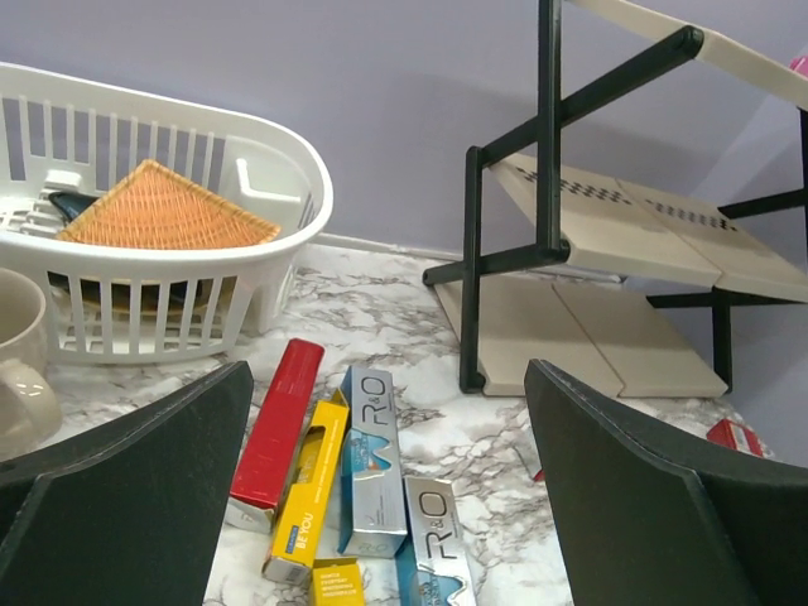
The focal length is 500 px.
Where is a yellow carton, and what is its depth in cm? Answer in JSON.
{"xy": [291, 558], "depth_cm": 36.9}
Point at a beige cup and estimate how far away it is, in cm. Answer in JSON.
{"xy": [29, 407], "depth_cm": 31.0}
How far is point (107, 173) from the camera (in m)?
0.625
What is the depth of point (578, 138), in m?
0.815
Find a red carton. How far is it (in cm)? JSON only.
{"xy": [265, 467], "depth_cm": 40.7}
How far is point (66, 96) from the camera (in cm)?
56.2
